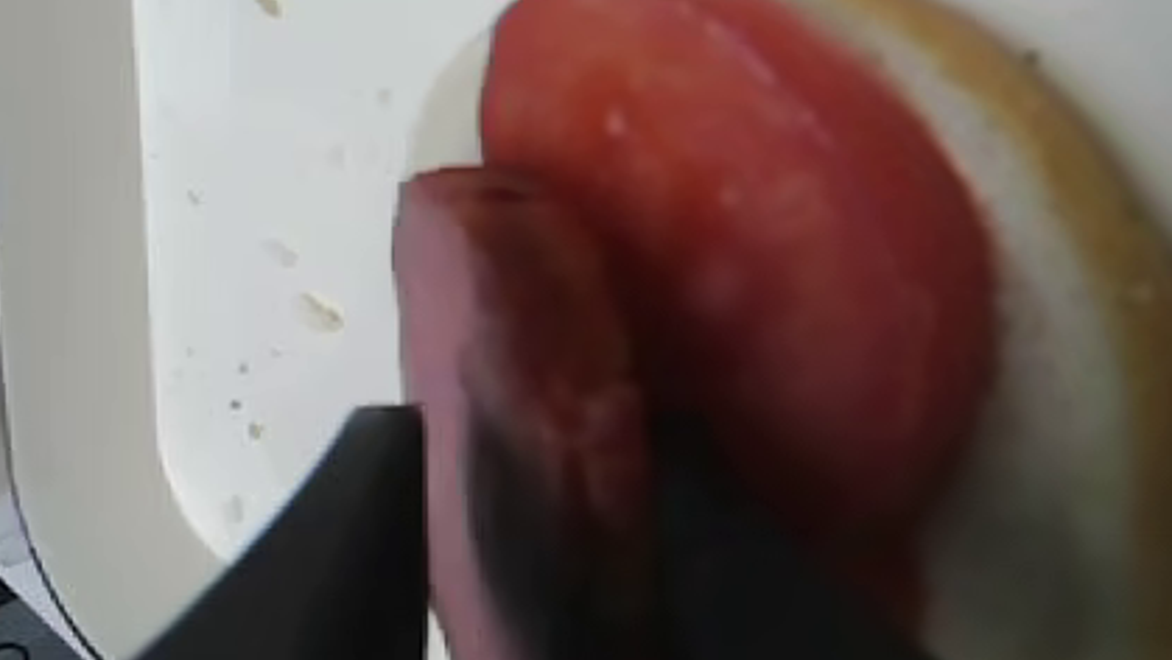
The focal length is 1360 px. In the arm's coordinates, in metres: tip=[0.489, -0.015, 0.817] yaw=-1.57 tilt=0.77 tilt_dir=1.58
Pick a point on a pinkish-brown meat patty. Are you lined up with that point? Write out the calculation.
Pinkish-brown meat patty: at (530, 462)
Going straight down, the gripper lands at: (534, 516)
Error right in the picture ~ 0.007 m
Error up in the picture ~ 0.013 m
Picture right, in the arm's axes = (cos(yaw), sin(yaw)) = (cos(-1.57), sin(-1.57)) = (0.001, -1.000)
Picture up, in the arm's axes = (-sin(yaw), cos(yaw)) = (1.000, 0.001)
Move = error right * picture right + error up * picture up = 0.007 * (0.001, -1.000) + 0.013 * (1.000, 0.001) = (0.013, -0.007) m
Target = tip + move = (0.489, -0.015) + (0.013, -0.007) = (0.502, -0.022) m
Distance to move = sqrt(0.013**2 + (-0.007)**2) = 0.015 m
Lined up (within 0.02 m)? 0.015 < 0.02, so yes
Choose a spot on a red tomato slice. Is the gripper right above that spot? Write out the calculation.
Red tomato slice: at (753, 211)
Going straight down, the gripper lands at: (534, 516)
Error right in the picture ~ 0.008 m
Error up in the picture ~ 0.026 m
Picture right, in the arm's axes = (cos(yaw), sin(yaw)) = (cos(-1.57), sin(-1.57)) = (0.001, -1.000)
Picture up, in the arm's axes = (-sin(yaw), cos(yaw)) = (1.000, 0.001)
Move = error right * picture right + error up * picture up = 0.008 * (0.001, -1.000) + 0.026 * (1.000, 0.001) = (0.026, -0.008) m
Target = tip + move = (0.489, -0.015) + (0.026, -0.008) = (0.515, -0.023) m
Distance to move = sqrt(0.026**2 + (-0.008)**2) = 0.027 m
Lined up (within 0.02 m)? 0.027 >= 0.02, so no
